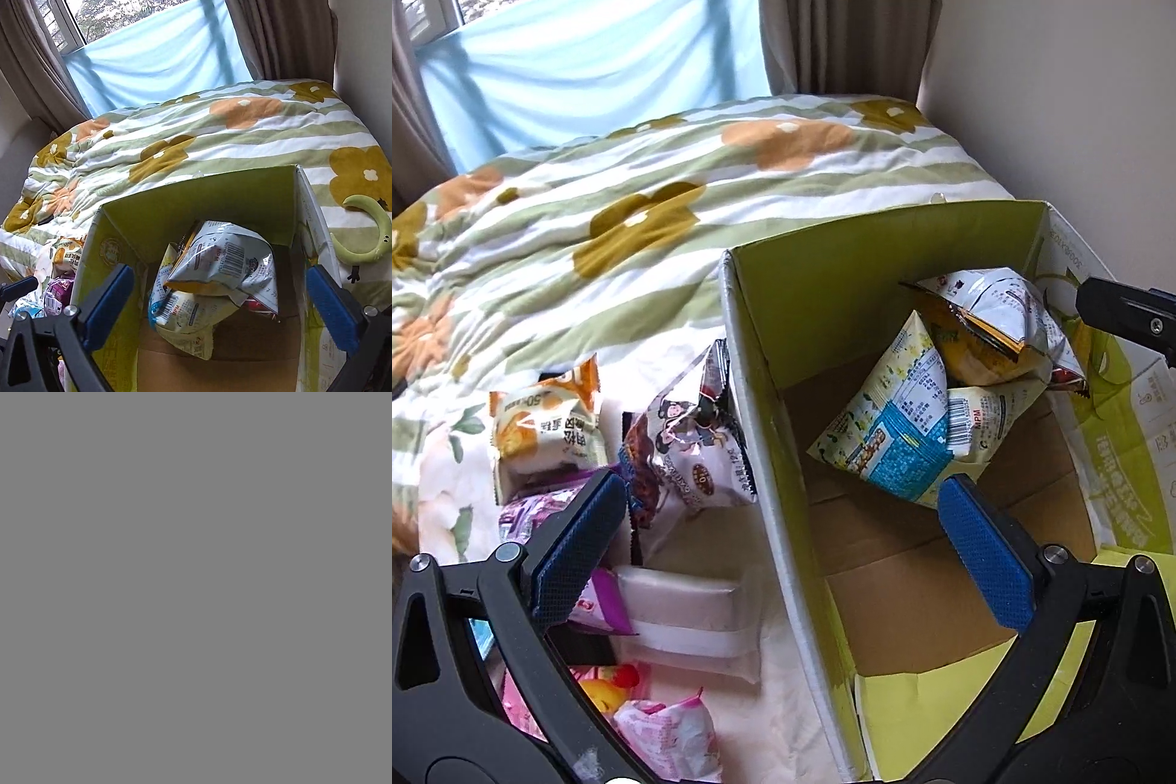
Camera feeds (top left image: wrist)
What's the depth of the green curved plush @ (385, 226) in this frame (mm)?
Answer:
Roughly 334mm.
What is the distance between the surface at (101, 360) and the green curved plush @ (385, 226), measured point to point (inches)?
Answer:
Approximately 24.1in.
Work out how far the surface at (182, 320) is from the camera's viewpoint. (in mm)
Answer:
Close to 175mm.
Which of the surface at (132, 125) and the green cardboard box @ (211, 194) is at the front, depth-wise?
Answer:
The green cardboard box @ (211, 194) is closest.
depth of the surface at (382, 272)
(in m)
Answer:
It's about 0.305m away.
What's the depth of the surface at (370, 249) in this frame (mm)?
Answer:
I'd say 342mm.
